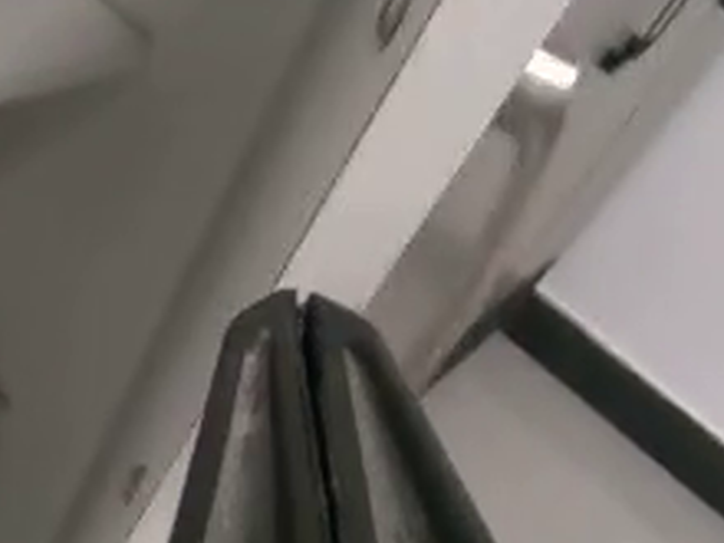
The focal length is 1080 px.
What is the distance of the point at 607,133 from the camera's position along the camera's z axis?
88.5 centimetres

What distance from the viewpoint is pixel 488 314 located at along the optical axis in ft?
3.648

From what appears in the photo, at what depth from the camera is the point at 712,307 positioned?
3.726 ft

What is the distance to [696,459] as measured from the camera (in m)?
1.211

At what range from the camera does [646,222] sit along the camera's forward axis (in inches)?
44.73

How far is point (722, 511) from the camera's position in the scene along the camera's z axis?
48.51 inches

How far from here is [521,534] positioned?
111.3 cm

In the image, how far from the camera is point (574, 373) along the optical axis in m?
1.252

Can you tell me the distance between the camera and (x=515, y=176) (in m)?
0.730
